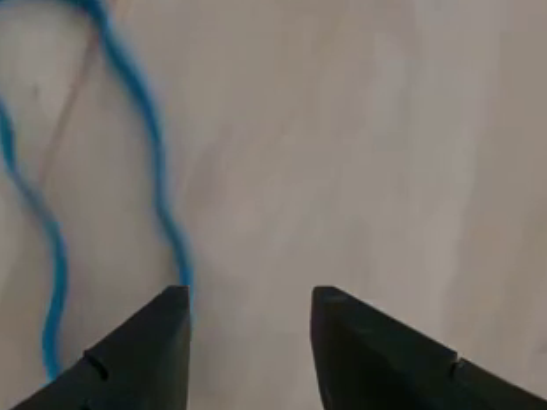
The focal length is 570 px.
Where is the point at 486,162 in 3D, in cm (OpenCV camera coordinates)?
(7.6, -1.5, 21.9)

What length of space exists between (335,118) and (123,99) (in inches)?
2.99

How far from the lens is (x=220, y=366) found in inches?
7.03

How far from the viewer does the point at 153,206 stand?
18.8 centimetres

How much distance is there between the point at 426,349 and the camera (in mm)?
81

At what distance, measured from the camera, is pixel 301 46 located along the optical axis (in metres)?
0.217

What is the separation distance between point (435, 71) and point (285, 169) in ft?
0.237

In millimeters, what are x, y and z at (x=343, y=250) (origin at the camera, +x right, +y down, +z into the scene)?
(23, 16, 198)

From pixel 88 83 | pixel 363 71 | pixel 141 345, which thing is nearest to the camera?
pixel 141 345

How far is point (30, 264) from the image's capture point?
0.570 feet

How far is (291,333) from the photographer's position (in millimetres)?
186

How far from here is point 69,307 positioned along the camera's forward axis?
0.173 m

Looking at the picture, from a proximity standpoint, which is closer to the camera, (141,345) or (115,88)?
(141,345)

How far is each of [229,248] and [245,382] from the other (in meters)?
0.043

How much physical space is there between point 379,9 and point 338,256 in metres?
0.100

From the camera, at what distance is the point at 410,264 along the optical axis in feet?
0.662

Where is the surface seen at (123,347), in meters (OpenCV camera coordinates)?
(-0.020, 0.019, 0.075)

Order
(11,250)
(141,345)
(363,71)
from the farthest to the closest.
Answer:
1. (363,71)
2. (11,250)
3. (141,345)

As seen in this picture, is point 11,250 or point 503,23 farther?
point 503,23

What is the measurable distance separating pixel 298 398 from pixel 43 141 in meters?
0.119

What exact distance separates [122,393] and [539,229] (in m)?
0.189

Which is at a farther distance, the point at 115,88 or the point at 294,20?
the point at 294,20

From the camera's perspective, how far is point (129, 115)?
0.195 meters
